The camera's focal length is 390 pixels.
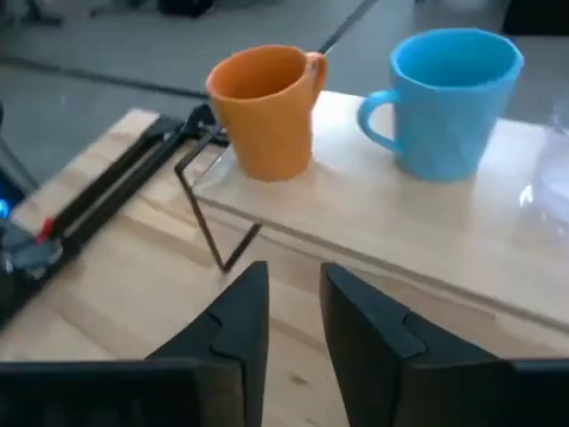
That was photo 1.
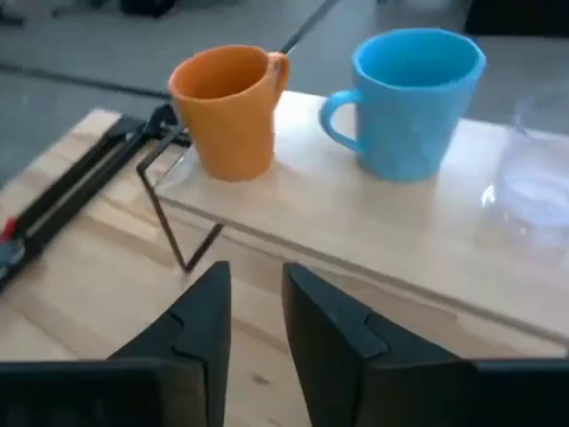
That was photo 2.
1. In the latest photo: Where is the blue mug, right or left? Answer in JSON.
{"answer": "right"}
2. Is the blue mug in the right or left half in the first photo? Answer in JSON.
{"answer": "right"}
